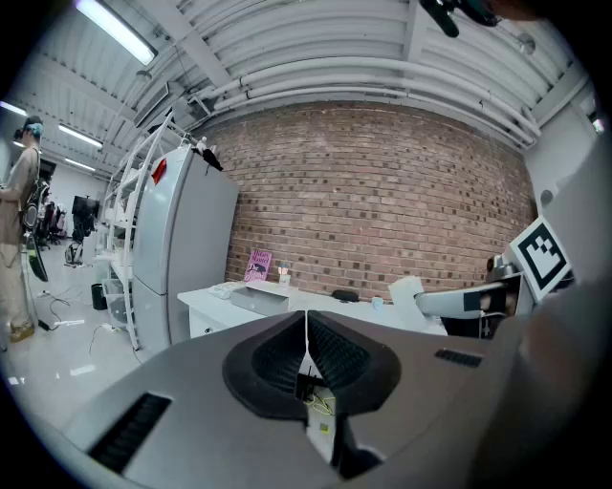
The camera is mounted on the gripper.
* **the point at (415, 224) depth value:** 861 mm
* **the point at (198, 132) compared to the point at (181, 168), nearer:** The point at (181, 168)
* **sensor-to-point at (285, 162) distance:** 1121 mm
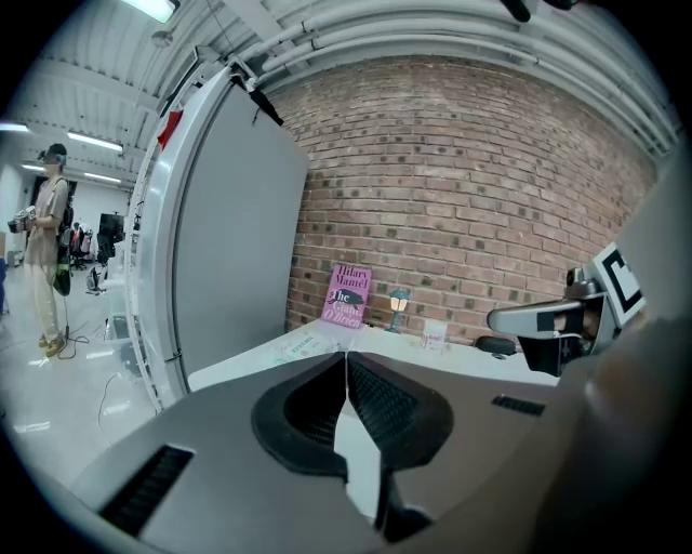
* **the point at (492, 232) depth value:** 508 mm
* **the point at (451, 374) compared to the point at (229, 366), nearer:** The point at (451, 374)
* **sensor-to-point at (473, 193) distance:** 528 mm
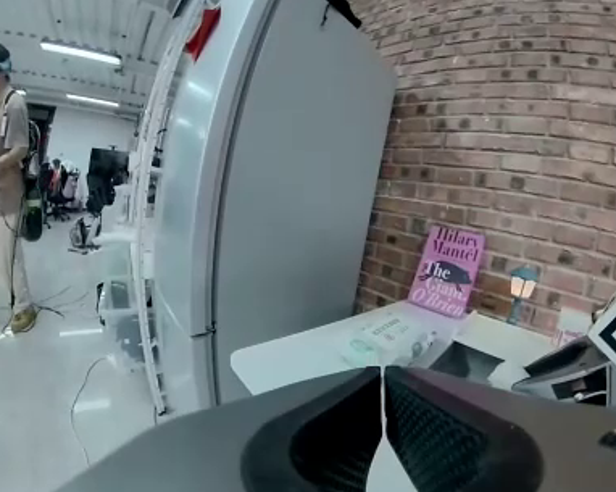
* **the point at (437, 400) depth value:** 60 mm
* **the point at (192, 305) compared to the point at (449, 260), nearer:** The point at (192, 305)
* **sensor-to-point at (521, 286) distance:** 406 mm
